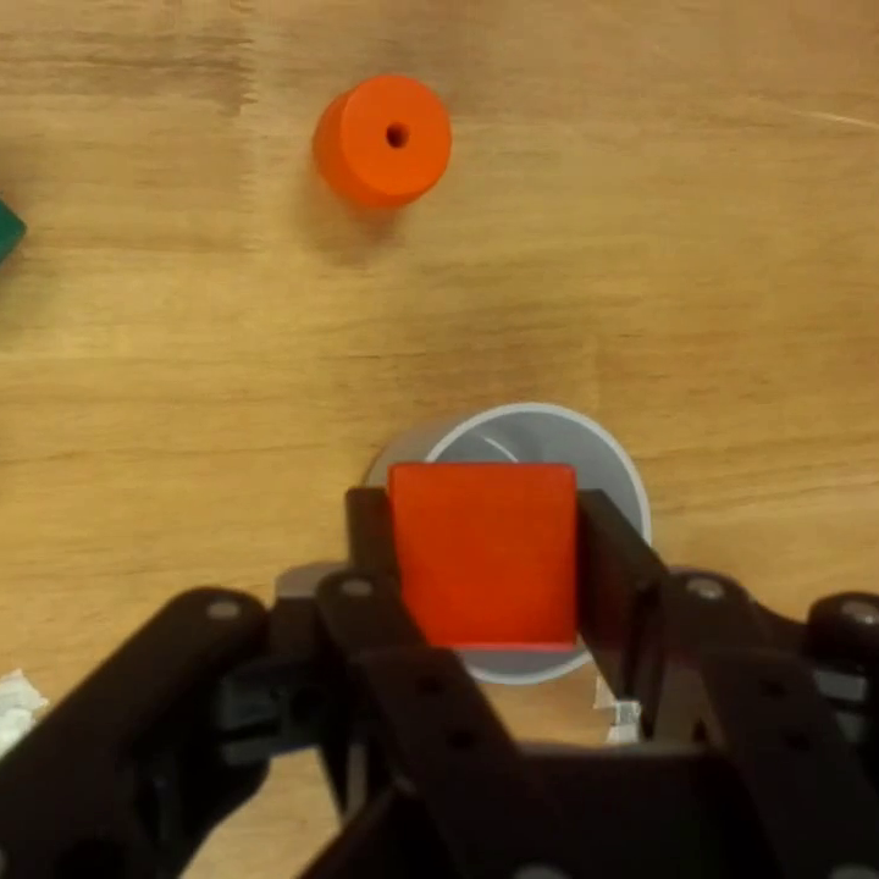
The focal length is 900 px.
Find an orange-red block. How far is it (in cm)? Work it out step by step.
Pixel: (480, 514)
Edge pixels: (482, 464), (482, 646)
Size in the image = 646 − 464 = 182 px
Physical size ≈ 3.2 cm
Depth = focal length × physical size ÷ size in the image = 900 × 3.2 ÷ 182 = 15.8 cm
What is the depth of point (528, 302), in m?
0.330
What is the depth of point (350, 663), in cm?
10.3
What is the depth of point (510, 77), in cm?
32.1
